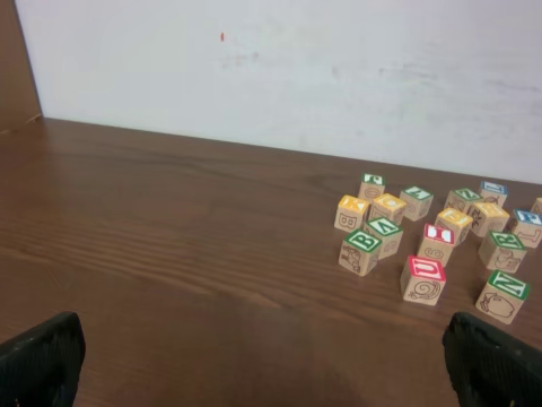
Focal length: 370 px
Query: Please report the distance between the lens and the cube at (383, 230). I need it in millimetres. Return JSON.
Result: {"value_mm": 385}
Query: Which is farther out, the white wall at (350, 68) or point (139, 132)? Return JSON.
Result: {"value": "point (139, 132)"}
Query: dist the cube at (383, 230) to the white wall at (350, 68), in millimetres? Return JSON.
Result: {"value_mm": 282}
Query: Is it point (237, 341) or point (536, 27) that's farther from the camera? Return JSON.
Result: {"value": "point (536, 27)"}
Query: how far point (237, 341) from point (400, 285)
I need it in millimetres. Return JSON.
Result: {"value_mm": 170}
Query: What's the camera depth reading for point (400, 285), in millimetres? Return JSON.
Result: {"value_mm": 358}
Query: What's the length of the vector from point (536, 27) to point (508, 37), in millimetres? Return JSON.
Result: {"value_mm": 32}
